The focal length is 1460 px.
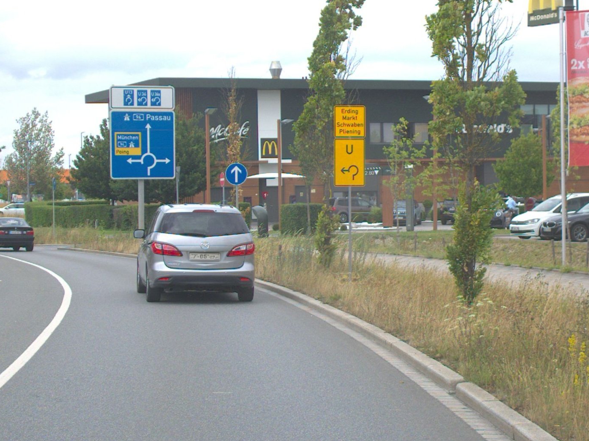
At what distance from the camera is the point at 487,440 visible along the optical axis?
949cm

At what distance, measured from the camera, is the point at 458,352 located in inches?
538

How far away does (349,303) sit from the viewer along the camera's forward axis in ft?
69.9

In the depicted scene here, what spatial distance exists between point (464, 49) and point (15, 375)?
8204 millimetres

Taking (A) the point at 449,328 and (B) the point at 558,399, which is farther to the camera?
(A) the point at 449,328

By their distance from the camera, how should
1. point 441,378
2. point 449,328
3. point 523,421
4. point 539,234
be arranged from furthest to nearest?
1. point 539,234
2. point 449,328
3. point 441,378
4. point 523,421

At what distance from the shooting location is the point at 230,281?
894 inches

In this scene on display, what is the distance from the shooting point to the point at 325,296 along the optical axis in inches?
909

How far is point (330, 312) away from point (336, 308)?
0.45 feet

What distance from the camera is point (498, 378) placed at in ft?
37.6

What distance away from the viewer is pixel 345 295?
857 inches

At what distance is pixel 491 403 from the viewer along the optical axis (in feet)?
34.8

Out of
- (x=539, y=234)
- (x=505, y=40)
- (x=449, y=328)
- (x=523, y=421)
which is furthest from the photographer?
(x=539, y=234)

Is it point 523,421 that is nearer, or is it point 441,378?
point 523,421

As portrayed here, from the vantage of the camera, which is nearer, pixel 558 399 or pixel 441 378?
pixel 558 399

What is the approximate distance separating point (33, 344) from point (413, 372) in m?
4.63

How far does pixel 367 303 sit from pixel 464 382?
28.5 ft

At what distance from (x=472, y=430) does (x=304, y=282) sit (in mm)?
16955

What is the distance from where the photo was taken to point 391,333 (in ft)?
53.9

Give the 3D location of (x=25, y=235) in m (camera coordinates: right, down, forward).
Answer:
(-10.30, 0.56, 56.01)

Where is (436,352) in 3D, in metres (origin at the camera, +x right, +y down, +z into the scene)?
(1.38, 1.28, 14.24)

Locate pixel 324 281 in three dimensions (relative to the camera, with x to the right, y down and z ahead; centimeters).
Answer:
(51, 104, 2501)

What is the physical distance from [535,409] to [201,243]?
12948 mm
